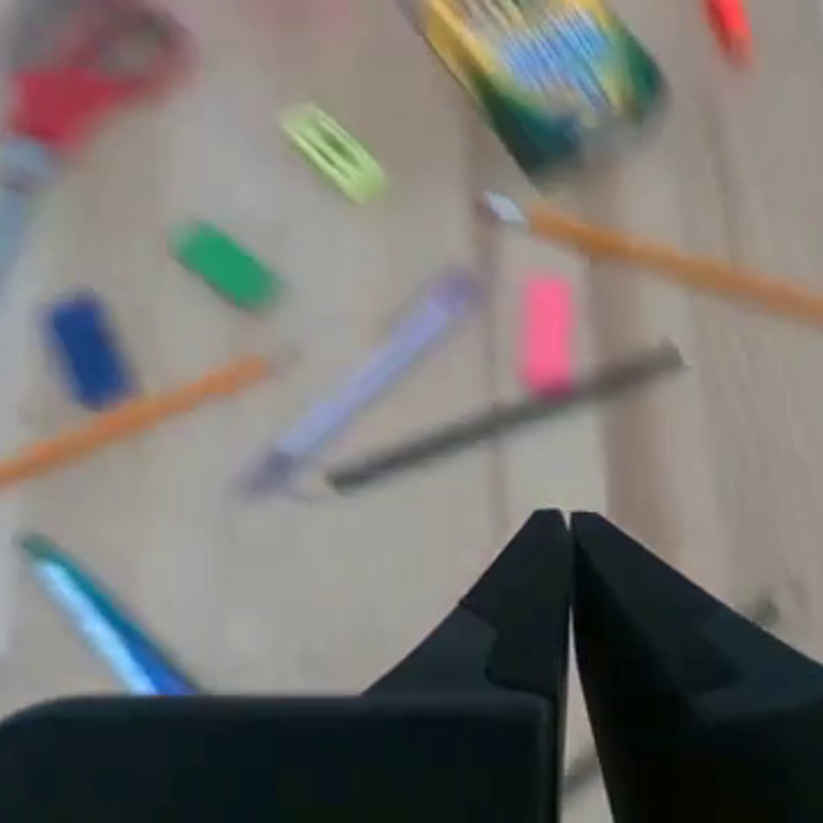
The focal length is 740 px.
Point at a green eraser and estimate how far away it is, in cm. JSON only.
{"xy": [209, 252], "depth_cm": 31.8}
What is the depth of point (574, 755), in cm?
27.9
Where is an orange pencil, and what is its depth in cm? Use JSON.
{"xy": [142, 412], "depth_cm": 30.1}
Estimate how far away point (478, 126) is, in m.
0.35
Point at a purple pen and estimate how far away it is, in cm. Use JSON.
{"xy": [453, 296], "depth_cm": 32.4}
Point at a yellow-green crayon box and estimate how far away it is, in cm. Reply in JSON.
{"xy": [558, 76], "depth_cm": 32.9}
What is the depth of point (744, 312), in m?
0.33
